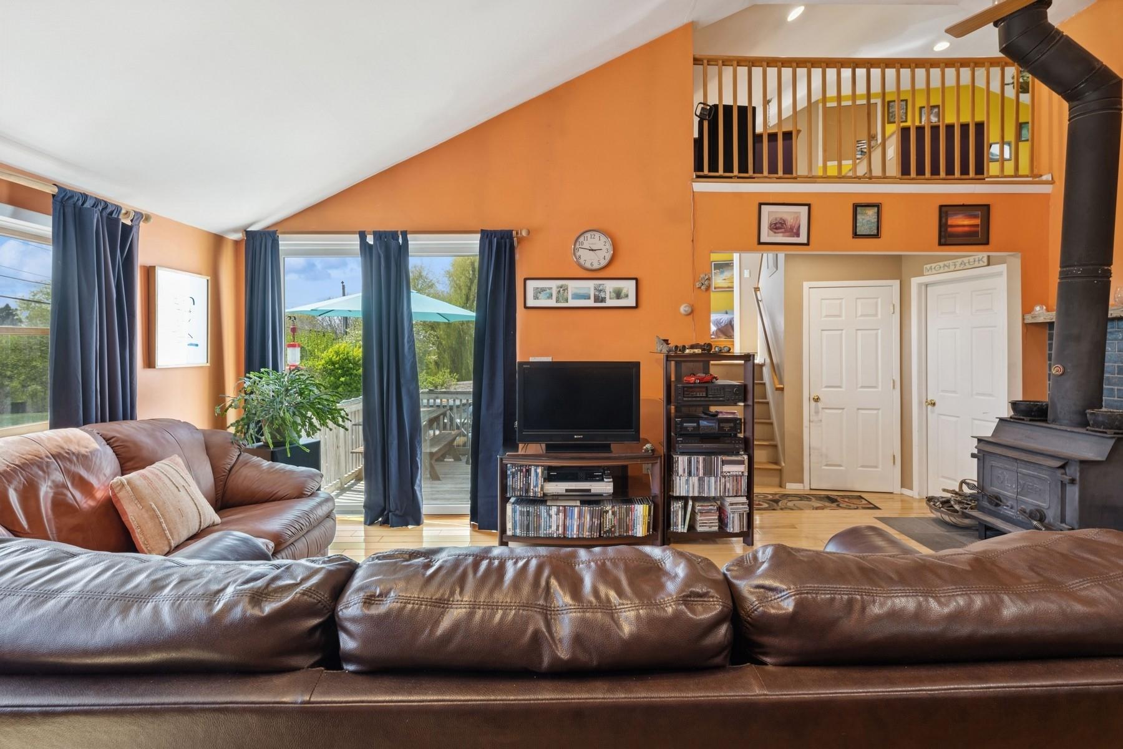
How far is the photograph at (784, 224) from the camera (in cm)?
376.0
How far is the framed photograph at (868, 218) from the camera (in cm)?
376.0
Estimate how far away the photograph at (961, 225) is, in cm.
376.0
